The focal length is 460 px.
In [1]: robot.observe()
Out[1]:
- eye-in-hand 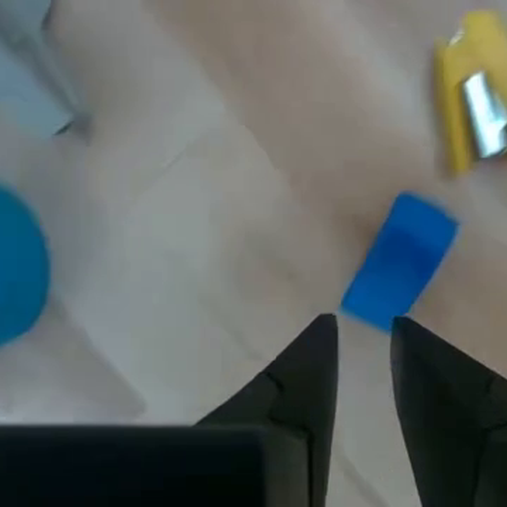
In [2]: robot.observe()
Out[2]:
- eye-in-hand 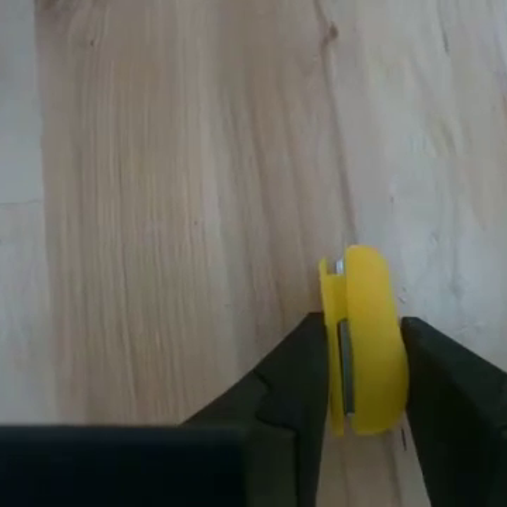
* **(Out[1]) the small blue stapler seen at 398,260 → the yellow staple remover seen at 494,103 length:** 5 cm
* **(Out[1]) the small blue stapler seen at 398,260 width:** 2 cm
